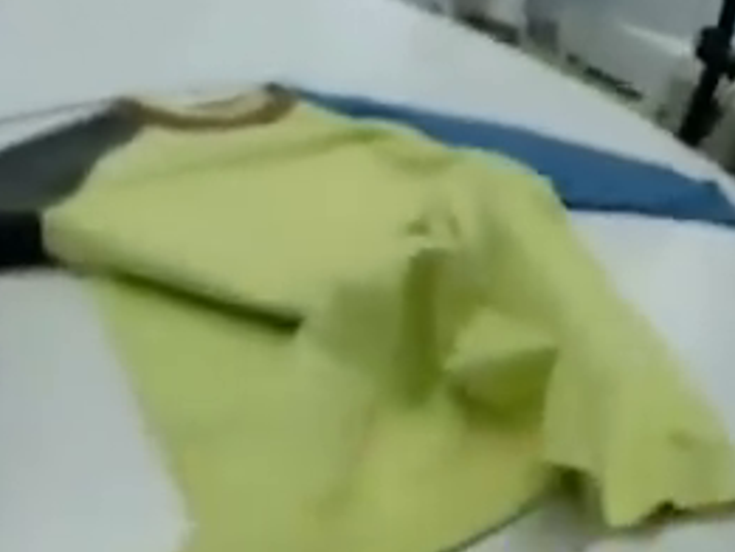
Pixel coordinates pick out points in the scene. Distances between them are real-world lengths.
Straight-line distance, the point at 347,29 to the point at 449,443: 614 millimeters.
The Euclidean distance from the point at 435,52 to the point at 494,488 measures 598 millimeters.
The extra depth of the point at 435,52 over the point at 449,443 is 483 millimeters.
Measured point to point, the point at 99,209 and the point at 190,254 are 50 millimeters apart.
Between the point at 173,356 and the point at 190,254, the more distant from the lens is the point at 190,254.
